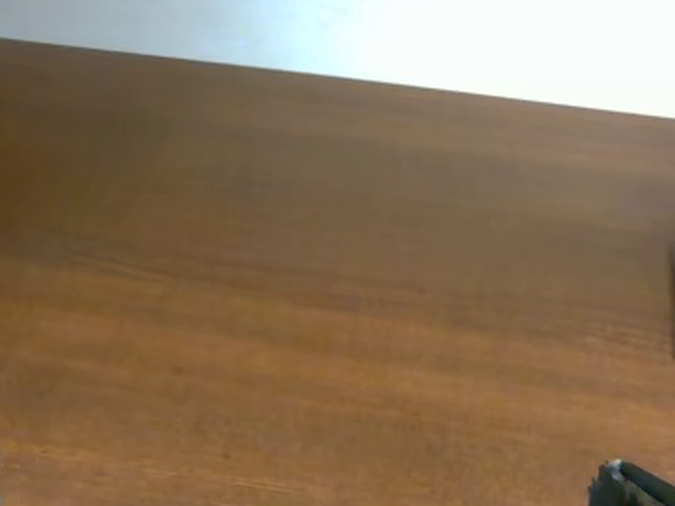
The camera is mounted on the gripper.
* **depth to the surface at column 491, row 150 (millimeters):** 752
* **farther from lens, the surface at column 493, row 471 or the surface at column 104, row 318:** surface at column 104, row 318
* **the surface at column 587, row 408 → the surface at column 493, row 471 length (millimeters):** 99
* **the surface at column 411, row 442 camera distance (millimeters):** 452
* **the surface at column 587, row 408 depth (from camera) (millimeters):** 487
